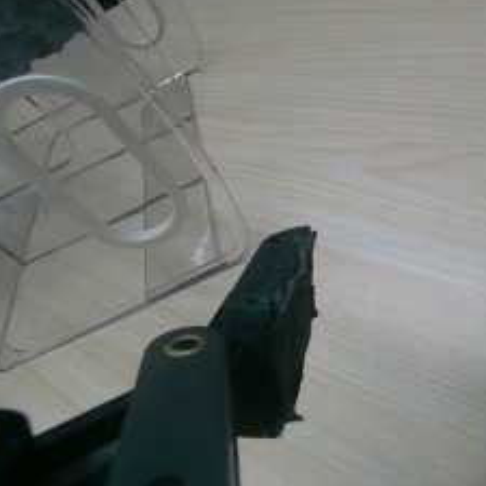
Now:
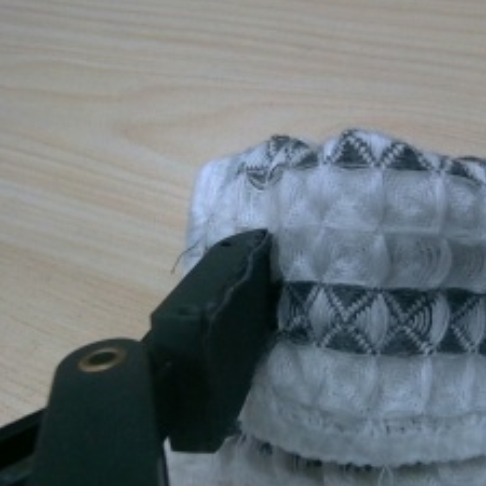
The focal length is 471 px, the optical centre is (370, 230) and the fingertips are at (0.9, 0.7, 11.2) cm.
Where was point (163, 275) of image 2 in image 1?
[416, 263]
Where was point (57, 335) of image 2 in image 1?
[350, 298]
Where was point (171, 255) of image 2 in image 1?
[422, 251]
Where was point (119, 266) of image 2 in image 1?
[386, 257]
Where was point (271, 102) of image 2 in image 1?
[480, 152]
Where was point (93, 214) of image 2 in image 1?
[362, 224]
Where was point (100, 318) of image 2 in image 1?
[378, 288]
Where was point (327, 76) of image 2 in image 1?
out of view
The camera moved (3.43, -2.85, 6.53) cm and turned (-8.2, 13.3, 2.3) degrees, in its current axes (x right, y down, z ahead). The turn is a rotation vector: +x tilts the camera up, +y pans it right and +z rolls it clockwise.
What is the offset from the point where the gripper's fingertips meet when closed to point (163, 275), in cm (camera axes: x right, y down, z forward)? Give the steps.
In image 1: (416, 263)
Lens distortion: small
With the camera's turn undone = (416, 263) rotated by (8.2, -13.3, -2.3) degrees = (306, 196)
Disparity in x = 306 - 163 = 143 px
Pixels from centre = 306 - 370 = -64 px
Depth = (focal length * move right - pixels from centre * move ahead) / disparity = (471 * 3.43 - (-64) * 6.53) / 143 = (1615.53 - (-417.92)) / 143 = 2033.45 / 143 = 14.2 cm
Right of the camera = (x - centre x) * depth / focal length = (163 - 370) * 14.2 / 471 = -6.2 cm
Down from the camera = (y - centre y) * depth / focal length = (275 - 230) * 14.2 / 471 = 1.4 cm
From the fingertips = (right, down, depth) - fingertips = (-6.2, 1.4, 14.2) - (0.9, 0.7, 11.2) = (-7.1, 0.7, 3.0) cm
Between the fingers? no
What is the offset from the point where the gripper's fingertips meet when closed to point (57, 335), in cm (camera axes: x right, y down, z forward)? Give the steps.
In image 1: (350, 298)
Lens distortion: small
With the camera's turn undone = (350, 298) rotated by (8.2, -13.3, -2.3) degrees = (240, 234)
Disparity in x = 240 - 57 = 183 px
Pixels from centre = 240 - 370 = -130 px
Depth = (focal length * move right - pixels from centre * move ahead) / disparity = (471 * 3.43 - (-130) * 6.53) / 183 = (1615.53 - (-848.9)) / 183 = 2464.43 / 183 = 13.5 cm
Right of the camera ≈ -9.1 cm
Down from the camera ≈ 3.1 cm
From the fingertips = (right, down, depth) - fingertips = (-9.1, 3.1, 13.5) - (0.9, 0.7, 11.2) = (-10.0, 2.4, 2.3) cm
Between the fingers? no
